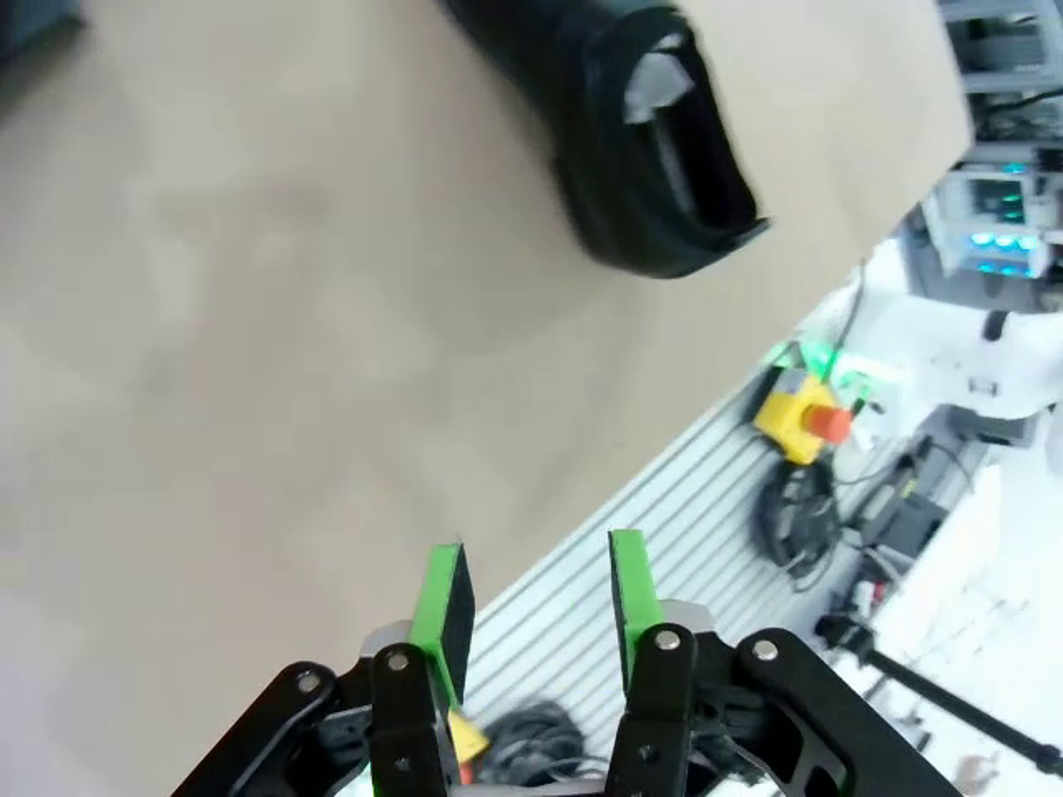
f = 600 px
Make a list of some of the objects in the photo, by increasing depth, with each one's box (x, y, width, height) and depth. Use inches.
- black shoe: [443, 0, 324, 277], 9.6 in
- black coiled cable: [477, 701, 131, 86], 22.0 in
- electronic device with lights: [922, 144, 141, 135], 74.9 in

